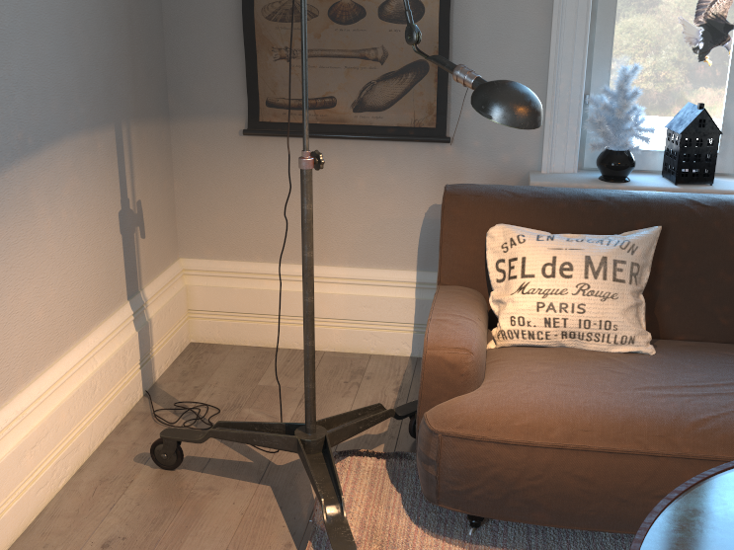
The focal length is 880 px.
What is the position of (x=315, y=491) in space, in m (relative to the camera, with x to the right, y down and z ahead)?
(-0.14, 0.57, 2.32)

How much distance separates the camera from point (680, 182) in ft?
9.99

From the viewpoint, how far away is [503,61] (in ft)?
10.4

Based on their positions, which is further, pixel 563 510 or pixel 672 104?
pixel 672 104

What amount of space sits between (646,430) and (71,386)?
5.51 ft

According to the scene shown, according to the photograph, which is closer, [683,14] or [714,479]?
[714,479]

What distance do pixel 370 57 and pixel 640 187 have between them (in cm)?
107

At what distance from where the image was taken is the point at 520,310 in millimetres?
2545

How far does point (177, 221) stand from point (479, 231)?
1.39 meters

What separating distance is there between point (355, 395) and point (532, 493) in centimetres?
114

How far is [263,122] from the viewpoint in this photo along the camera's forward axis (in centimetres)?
334

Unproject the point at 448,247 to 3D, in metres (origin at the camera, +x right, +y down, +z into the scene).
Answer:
(0.26, -0.09, 2.77)

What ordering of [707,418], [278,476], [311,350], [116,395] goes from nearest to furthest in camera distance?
[707,418], [311,350], [278,476], [116,395]

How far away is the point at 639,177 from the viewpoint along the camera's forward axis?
3.17 metres

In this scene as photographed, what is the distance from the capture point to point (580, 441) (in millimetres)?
2150

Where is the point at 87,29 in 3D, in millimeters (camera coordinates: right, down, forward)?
(-859, -756, 2722)

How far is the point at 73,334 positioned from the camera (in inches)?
108

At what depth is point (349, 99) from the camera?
3.26 m

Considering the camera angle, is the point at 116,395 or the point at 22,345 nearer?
the point at 22,345

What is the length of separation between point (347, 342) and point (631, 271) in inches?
53.9

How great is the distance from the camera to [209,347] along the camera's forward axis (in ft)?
11.9

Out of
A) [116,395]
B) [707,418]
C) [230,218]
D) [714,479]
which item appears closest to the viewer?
[714,479]

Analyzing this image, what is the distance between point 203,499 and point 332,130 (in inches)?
56.8
